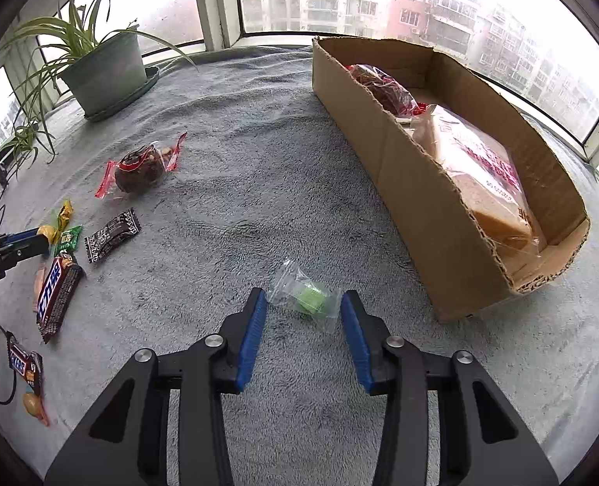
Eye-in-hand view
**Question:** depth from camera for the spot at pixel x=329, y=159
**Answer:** 17.0cm

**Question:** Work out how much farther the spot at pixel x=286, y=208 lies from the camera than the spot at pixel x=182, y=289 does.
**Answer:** 2.3cm

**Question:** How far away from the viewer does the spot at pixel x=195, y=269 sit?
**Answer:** 13.3cm

